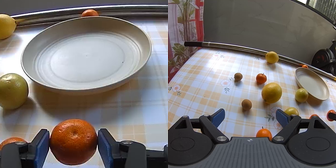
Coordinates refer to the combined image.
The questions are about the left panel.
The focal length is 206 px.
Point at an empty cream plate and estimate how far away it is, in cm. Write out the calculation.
Pixel: (87, 55)
Edge pixels: (21, 63), (152, 47)
Size in the image = √((152 − 21)² + (63 − 47)²) = 132 px
Real size ≈ 18.9 cm
Distance from the camera = focal length × real size / size in the image = 206 × 18.9 / 132 = 29.5 cm
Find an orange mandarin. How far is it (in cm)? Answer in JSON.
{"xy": [74, 141], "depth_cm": 12.4}
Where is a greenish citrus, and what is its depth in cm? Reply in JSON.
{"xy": [10, 91], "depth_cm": 24.4}
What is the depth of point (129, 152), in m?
0.086
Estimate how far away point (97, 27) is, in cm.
36.6
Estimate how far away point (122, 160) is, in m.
0.090
